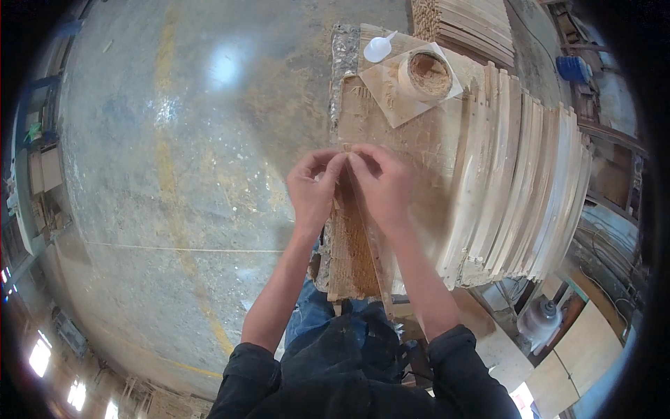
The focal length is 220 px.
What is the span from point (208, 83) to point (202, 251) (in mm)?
1046

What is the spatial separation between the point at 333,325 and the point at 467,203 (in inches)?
16.46

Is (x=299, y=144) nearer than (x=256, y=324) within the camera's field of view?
No

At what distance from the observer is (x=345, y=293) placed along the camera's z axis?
1.546 ft

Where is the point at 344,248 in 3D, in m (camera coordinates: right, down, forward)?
(0.031, 0.055, 0.425)

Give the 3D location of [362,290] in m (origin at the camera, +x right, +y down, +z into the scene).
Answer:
(0.079, 0.162, 0.477)

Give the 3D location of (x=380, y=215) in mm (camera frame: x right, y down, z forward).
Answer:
(75, -7, 306)

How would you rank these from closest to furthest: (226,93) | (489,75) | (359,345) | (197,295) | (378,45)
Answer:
(378,45)
(489,75)
(359,345)
(226,93)
(197,295)

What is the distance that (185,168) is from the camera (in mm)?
1033

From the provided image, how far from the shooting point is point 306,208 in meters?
0.312

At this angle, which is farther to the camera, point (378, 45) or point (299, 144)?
point (299, 144)

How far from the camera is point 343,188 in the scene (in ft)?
1.238

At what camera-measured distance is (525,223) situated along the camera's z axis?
352 mm

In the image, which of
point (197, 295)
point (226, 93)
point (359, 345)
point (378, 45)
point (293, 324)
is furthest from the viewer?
point (197, 295)

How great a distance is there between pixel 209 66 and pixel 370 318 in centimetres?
136.2

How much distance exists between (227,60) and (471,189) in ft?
4.002

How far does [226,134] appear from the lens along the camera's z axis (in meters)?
0.972

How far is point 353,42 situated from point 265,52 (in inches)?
33.94

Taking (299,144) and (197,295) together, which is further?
(197,295)

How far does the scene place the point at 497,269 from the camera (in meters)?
0.407

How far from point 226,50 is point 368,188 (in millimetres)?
1155

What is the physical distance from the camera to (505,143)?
1.003 feet

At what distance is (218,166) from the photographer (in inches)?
40.91
